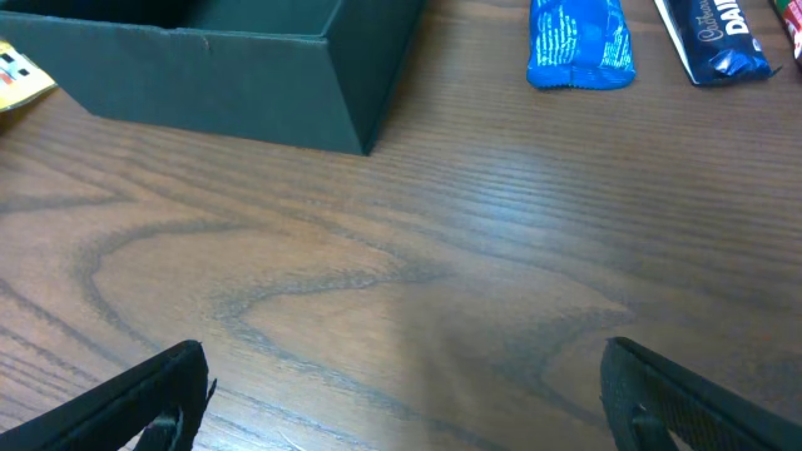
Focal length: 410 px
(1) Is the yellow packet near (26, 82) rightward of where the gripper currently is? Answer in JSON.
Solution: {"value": false}
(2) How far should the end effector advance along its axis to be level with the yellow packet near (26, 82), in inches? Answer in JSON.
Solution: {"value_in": 9.4}
